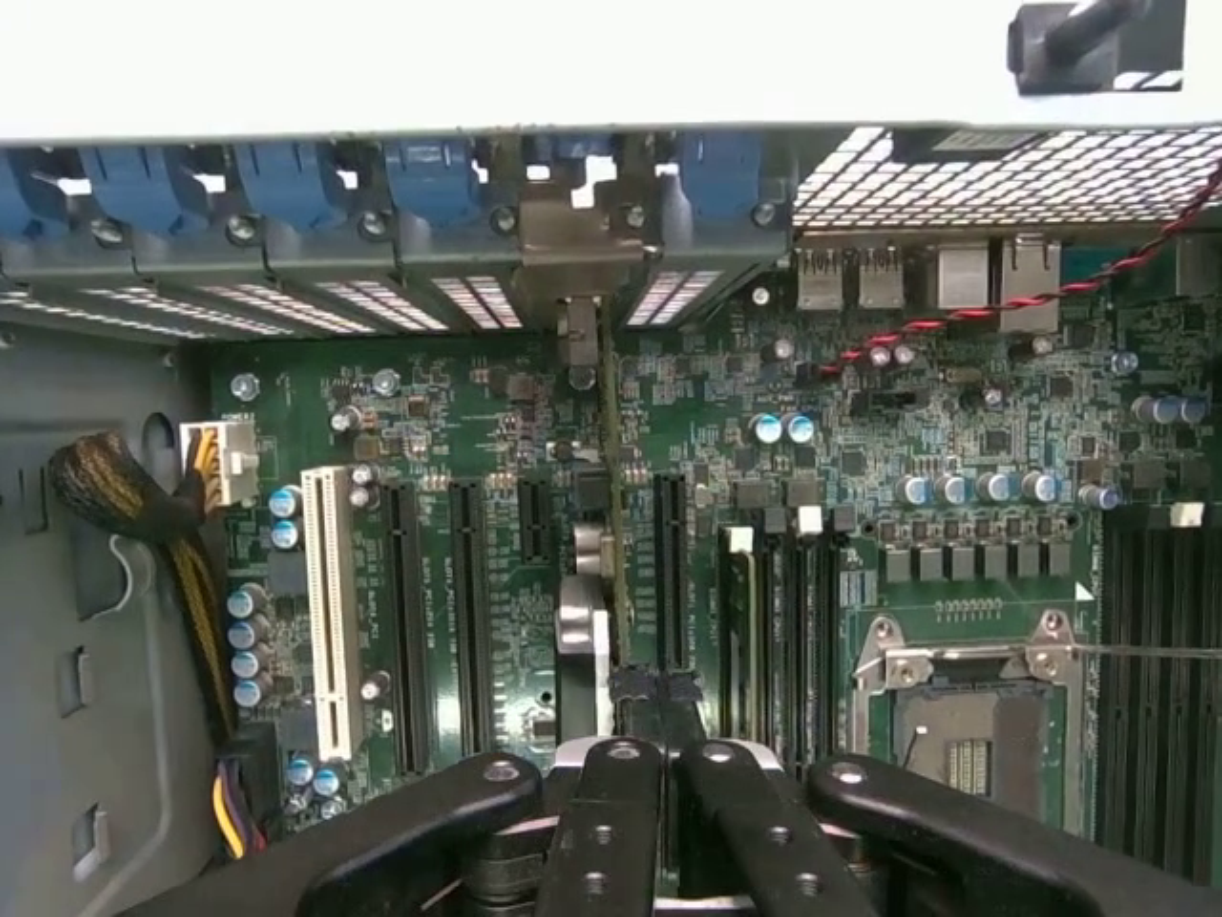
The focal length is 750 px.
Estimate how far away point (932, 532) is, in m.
0.236
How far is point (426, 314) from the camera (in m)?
0.179
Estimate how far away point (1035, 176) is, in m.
0.153
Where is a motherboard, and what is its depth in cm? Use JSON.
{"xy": [867, 549], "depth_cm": 23.5}
